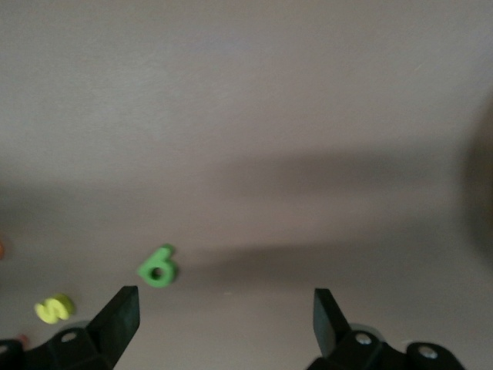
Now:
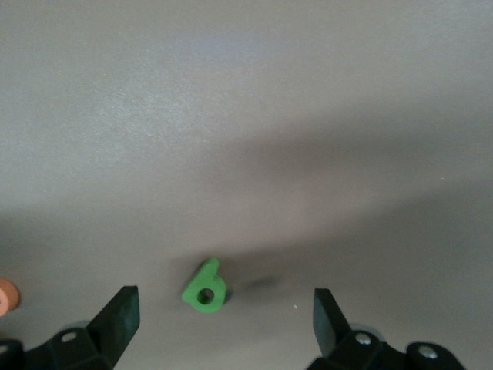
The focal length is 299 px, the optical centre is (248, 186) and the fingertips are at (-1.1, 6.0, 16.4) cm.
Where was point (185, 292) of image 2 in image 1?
[139, 268]
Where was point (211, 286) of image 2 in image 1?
[163, 266]
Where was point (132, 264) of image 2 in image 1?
[100, 238]
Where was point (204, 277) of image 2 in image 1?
[159, 259]
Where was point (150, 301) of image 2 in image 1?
[109, 270]
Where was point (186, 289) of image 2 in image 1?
[141, 265]
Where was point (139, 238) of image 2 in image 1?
[109, 219]
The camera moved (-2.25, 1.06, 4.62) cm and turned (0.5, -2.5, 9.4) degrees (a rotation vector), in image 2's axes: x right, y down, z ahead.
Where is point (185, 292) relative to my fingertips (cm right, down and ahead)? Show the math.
In image 1: (139, 268)
Lens distortion: small
With the camera's turn undone = (139, 268) rotated by (-0.5, 2.5, -9.4) degrees = (168, 285)
Disparity in x = 168 - 185 = -17 px
Pixels from centre = 168 - 248 = -80 px
Depth = (focal length * move right - pixels from centre * move ahead) / disparity = (299 * (-2.25) - (-80) * 4.62) / (-17) = (-672.75 - (-369.6)) / (-17) = -303.15 / (-17) = 17.8 cm
Right of the camera = (x - centre x) * depth / focal length = (185 - 248) * 17.8 / 299 = -3.8 cm
Down from the camera = (y - centre y) * depth / focal length = (292 - 186) * 17.8 / 299 = 6.3 cm
Offset = (right, down, depth) - fingertips = (-3.8, 6.3, 17.8) - (-1.1, 6.0, 16.4) = (-2.7, 0.3, 1.4) cm
Between the fingers? maybe
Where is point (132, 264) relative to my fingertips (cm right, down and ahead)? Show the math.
In image 1: (100, 238)
Lens distortion: small
With the camera's turn undone = (100, 238) rotated by (-0.5, 2.5, -9.4) degrees = (126, 262)
Disparity in x = 126 - 132 = -6 px, too small to triangulate
Estimated depth ≈ 19.3 cm
Right of the camera = (x - centre x) * depth / focal length = (132 - 248) * 19.3 / 299 = -7.5 cm
Down from the camera = (y - centre y) * depth / focal length = (264 - 186) * 19.3 / 299 = 5.0 cm
Offset = (right, down, depth) - fingertips = (-7.5, 5.0, 19.3) - (-1.1, 6.0, 16.4) = (-6.4, -1.0, 2.9) cm
Between the fingers? no
